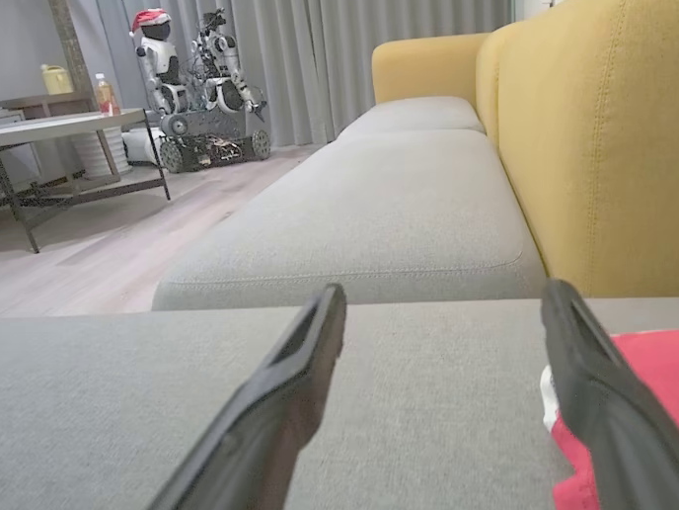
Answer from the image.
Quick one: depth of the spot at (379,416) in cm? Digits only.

30.9

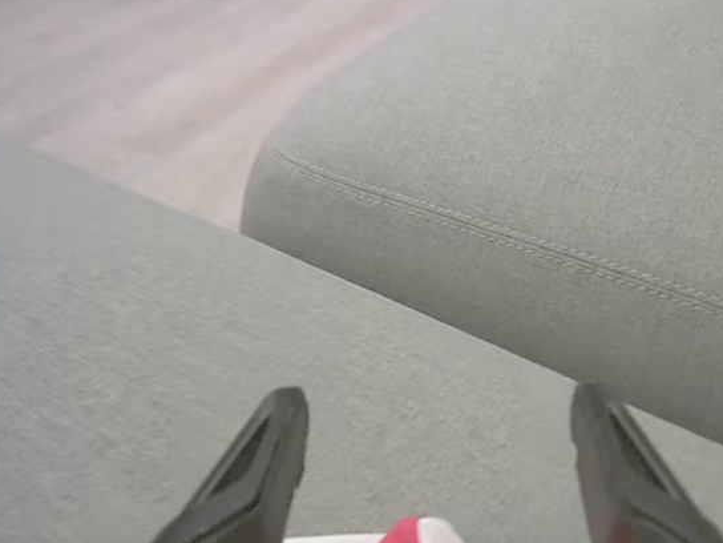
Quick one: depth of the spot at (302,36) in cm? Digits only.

153.9

